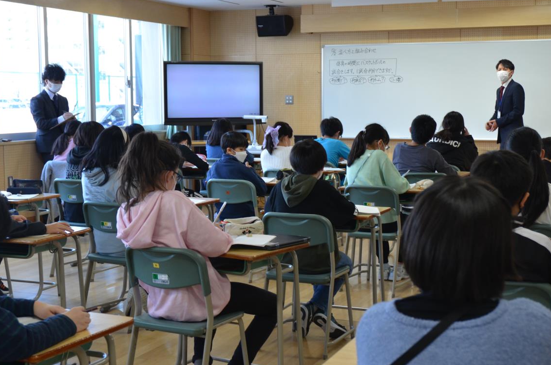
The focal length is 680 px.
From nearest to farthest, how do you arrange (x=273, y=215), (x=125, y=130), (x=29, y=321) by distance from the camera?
1. (x=29, y=321)
2. (x=273, y=215)
3. (x=125, y=130)

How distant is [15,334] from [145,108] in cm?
839

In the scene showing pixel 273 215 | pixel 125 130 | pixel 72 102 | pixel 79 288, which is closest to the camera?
pixel 273 215

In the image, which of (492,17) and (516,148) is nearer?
(516,148)

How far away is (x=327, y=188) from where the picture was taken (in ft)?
12.2

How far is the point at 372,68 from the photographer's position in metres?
9.65

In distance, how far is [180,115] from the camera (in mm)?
9914

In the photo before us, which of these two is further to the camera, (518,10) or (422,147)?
(518,10)

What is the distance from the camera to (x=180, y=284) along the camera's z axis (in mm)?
2723

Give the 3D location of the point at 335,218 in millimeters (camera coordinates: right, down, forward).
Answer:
(331, 199, 3722)

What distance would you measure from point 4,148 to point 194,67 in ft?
10.8

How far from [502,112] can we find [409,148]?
207 centimetres

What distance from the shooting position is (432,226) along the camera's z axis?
4.06ft

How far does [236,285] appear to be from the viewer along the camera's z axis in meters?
3.03

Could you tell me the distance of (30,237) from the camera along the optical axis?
3592 millimetres

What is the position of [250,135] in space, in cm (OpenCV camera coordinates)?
(-36, -68, 996)

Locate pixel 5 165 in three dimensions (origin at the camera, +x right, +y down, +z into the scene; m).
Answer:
(-2.87, -0.18, 7.39)

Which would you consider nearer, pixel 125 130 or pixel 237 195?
pixel 237 195

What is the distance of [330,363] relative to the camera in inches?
67.7

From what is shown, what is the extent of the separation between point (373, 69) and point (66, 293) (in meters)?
5.96

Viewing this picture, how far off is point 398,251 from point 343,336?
110 cm

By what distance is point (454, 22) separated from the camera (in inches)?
353

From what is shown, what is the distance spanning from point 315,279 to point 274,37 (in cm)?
731
